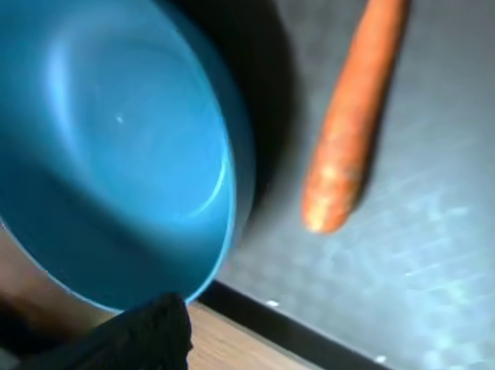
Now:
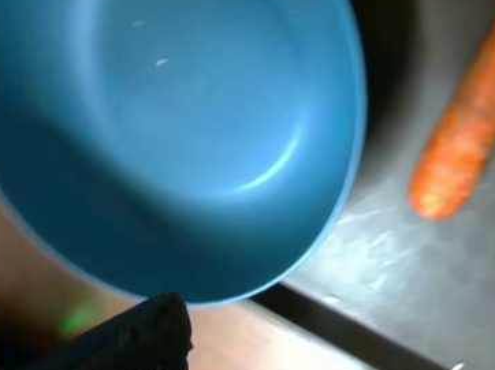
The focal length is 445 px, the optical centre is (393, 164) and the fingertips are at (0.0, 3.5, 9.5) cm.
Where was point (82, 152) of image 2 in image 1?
[75, 195]
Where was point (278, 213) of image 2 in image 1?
[214, 233]
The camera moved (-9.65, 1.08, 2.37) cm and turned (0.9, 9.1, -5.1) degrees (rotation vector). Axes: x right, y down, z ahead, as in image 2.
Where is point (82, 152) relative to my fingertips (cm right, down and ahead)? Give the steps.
Same point in image 1: (75, 195)
Lens distortion: small
Without the rotation = (75, 195) rotated by (-0.9, -9.1, 5.1) degrees = (-49, 171)
Disparity in x = -49 - 82 = -131 px
Pixels from centre = -49 - 393 = -442 px
Depth = (focal length * move right - pixels from centre * move ahead) / disparity = (445 * (-9.65) - (-442) * 2.37) / (-131) = (-4294.25 - (-1047.54)) / (-131) = -3246.71 / (-131) = 24.8 cm
Right of the camera: about -17.6 cm
Down from the camera: about -0.7 cm
From the fingertips = (right, down, depth) - fingertips = (-17.6, -0.7, 24.8) - (0.0, 3.5, 9.5) = (-17.6, -4.2, 15.3) cm
Between the fingers? no
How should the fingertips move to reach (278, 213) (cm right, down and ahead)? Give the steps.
Same point in image 1: (214, 233)
Lens distortion: small
Without the rotation = (214, 233) rotated by (-0.9, -9.1, 5.1) degrees = (119, 225)
Disparity in x = 119 - 278 = -159 px
Pixels from centre = 119 - 393 = -274 px
Depth = (focal length * move right - pixels from centre * move ahead) / disparity = (445 * (-9.65) - (-274) * 2.37) / (-159) = (-4294.25 - (-649.38)) / (-159) = -3644.87 / (-159) = 22.9 cm
Right of the camera = (x - centre x) * depth / focal length = (278 - 393) * 22.9 / 445 = -5.9 cm
Down from the camera = (y - centre y) * depth / focal length = (213 - 164) * 22.9 / 445 = 2.5 cm
From the fingertips = (right, down, depth) - fingertips = (-5.9, 2.5, 22.9) - (0.0, 3.5, 9.5) = (-5.9, -1.0, 13.4) cm
Between the fingers? no
